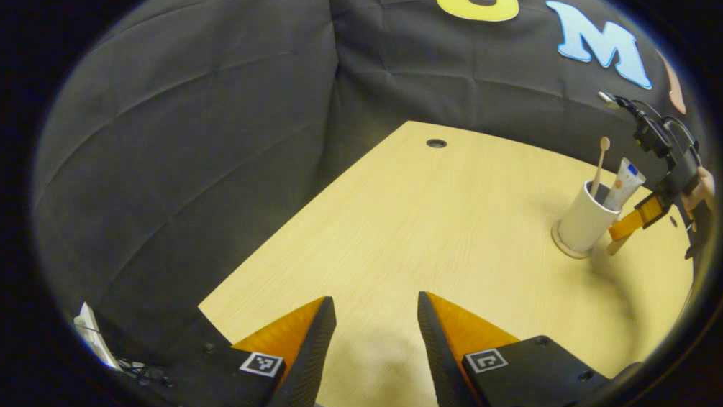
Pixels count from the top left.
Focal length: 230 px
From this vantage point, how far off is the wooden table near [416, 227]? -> The depth is 0.382 m.
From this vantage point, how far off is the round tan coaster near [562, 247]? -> The depth is 0.282 m.
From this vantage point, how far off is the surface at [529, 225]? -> The depth is 0.345 m.
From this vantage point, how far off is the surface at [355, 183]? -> The depth is 0.499 m.
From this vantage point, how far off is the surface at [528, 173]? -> The depth is 0.473 m.
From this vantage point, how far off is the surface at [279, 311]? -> The depth is 0.272 m.
